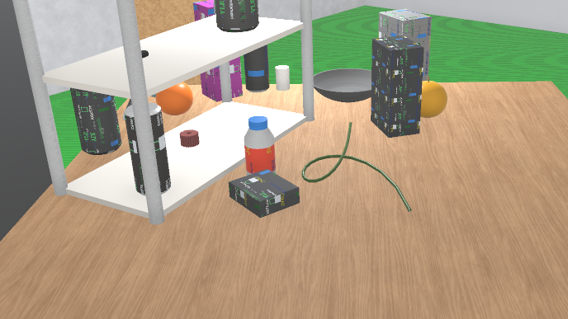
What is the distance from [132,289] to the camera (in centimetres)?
79.6

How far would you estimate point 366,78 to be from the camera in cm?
144.4

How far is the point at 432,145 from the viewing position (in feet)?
3.779

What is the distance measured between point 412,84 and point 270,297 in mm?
545

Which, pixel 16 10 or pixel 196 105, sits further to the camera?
pixel 196 105

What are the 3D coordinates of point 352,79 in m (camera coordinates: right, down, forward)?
(0.153, -0.177, 1.455)

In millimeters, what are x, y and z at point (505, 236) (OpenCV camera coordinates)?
(296, 103, 869)

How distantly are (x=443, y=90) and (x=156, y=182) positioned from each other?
606mm

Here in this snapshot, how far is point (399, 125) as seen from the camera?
3.888ft

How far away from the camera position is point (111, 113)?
115.6 centimetres

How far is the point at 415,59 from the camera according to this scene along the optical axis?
1.141 m

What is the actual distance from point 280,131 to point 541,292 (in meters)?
0.591

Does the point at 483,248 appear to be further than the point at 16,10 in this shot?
No

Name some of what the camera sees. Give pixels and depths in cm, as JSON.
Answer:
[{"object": "can", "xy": [257, 70], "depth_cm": 142.9}, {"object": "box", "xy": [264, 193], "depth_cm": 95.3}]

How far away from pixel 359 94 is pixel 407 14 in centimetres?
20.0

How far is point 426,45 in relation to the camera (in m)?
1.350

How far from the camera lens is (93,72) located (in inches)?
38.05
